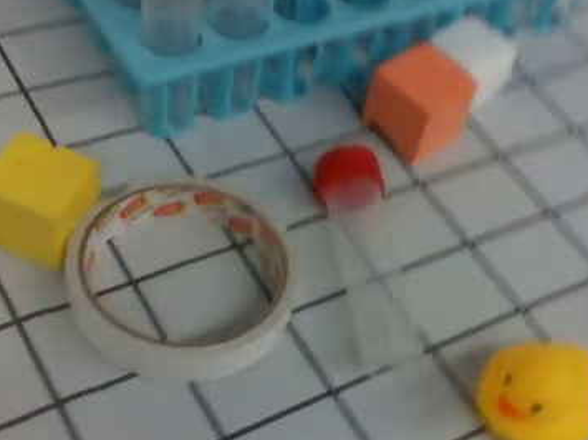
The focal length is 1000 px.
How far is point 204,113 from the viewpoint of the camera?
482 millimetres

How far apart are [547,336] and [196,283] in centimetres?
14.9

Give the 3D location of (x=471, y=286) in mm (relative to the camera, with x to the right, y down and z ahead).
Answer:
(77, 29, 433)

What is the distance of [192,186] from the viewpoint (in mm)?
431

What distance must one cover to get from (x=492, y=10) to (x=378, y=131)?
9.3 cm

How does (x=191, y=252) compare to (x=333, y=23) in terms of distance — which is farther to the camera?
(x=333, y=23)

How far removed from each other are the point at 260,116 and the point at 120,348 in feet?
0.51

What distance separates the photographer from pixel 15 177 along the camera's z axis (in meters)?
0.40

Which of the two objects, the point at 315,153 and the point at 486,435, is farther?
the point at 315,153

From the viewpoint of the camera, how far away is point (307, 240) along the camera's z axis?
0.44 m

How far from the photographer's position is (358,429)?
38.1cm

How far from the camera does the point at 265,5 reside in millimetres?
442

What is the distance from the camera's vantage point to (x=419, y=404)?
391 mm

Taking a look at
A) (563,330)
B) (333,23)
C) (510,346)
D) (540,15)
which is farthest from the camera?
(540,15)

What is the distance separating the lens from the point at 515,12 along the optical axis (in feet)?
1.75

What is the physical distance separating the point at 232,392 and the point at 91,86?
0.585ft

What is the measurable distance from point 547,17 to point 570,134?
78 mm

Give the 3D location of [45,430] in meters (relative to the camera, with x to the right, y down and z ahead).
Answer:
(-0.091, 0.078, 0.369)

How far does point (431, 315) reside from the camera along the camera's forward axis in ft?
1.38

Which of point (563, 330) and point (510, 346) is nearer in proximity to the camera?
point (510, 346)

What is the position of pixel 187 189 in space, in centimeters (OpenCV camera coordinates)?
(-4.5, -1.3, 43.0)

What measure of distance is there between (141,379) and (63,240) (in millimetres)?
64

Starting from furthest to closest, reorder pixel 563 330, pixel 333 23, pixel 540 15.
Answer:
pixel 540 15 → pixel 333 23 → pixel 563 330
